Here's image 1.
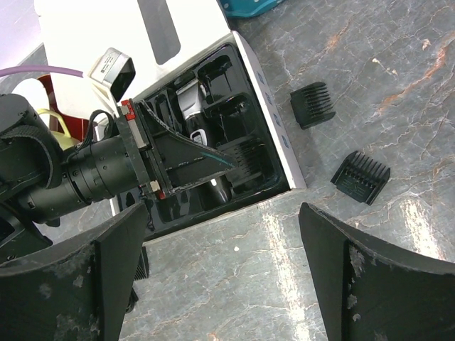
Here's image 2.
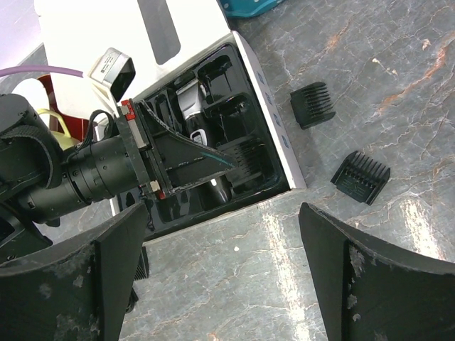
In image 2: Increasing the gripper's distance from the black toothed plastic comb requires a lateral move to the left.
